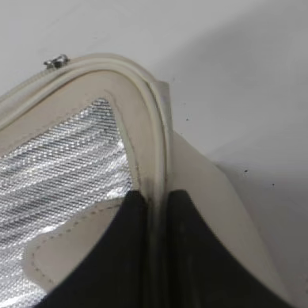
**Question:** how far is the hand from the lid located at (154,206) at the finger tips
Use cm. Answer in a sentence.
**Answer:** The Euclidean distance from the gripper fingertips to the lid located at (154,206) is 1.2 centimeters.

